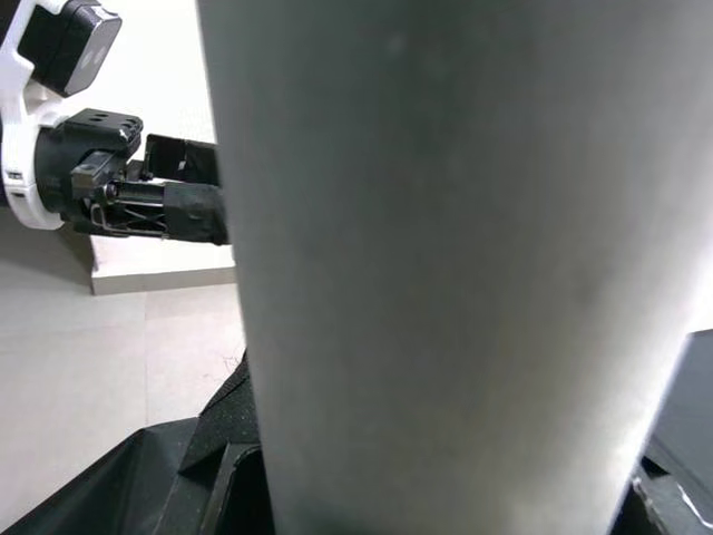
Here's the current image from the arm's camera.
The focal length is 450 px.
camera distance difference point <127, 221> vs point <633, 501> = 14.4 centimeters
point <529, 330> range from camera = 4.5 centimeters
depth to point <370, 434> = 5.3 centimeters
